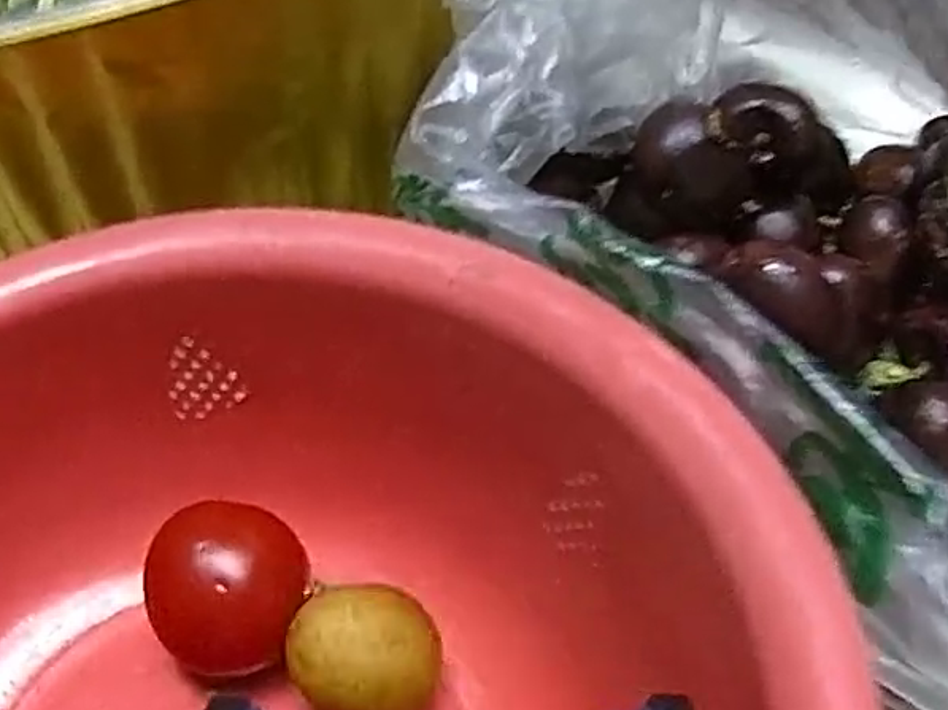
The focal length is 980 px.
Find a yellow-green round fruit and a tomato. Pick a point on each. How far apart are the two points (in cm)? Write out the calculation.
Yellow-green round fruit: pixel (358, 650), depth: about 15.8 cm
Tomato: pixel (224, 572), depth: about 16.6 cm
Offset in the image plane: about 2.7 cm
Depth offset = 16.6 - 15.8 = 0.8 cm
Distance = sqrt(offset in the image plane^2 + depth offset^2) = sqrt(2.7^2 + 0.8^2) = 2.8 cm
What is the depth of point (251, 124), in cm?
18.9
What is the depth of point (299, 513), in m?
0.190
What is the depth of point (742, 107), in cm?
21.6
